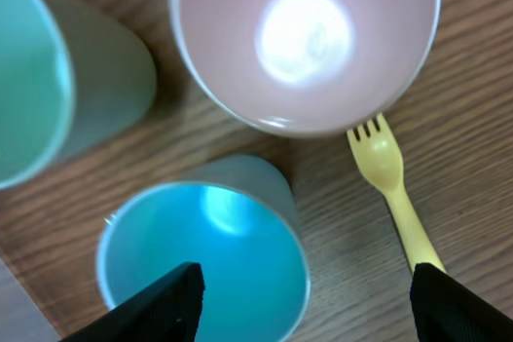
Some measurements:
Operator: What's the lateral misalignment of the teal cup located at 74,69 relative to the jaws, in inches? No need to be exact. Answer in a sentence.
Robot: With respect to the gripper tips, the lateral displacement of the teal cup located at 74,69 is 3 inches left.
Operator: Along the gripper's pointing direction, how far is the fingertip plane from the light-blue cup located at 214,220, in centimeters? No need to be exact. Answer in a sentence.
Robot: For the fingertips to be even with the light-blue cup located at 214,220, the arm must advance 9 centimeters.
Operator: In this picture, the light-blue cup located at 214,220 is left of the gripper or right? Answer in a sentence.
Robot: Measured against the claw, the light-blue cup located at 214,220 lies left.
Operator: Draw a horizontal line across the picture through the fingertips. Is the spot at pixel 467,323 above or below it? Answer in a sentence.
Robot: The spot at pixel 467,323 appears below the fingertips in the picture.
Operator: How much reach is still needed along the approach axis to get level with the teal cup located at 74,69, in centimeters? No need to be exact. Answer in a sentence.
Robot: Only counting the approach direction, the teal cup located at 74,69 is forward of the fingertip plane by 3 centimeters.
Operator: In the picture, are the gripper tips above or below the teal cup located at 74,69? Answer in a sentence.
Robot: In the picture, the gripper tips are below the teal cup located at 74,69.
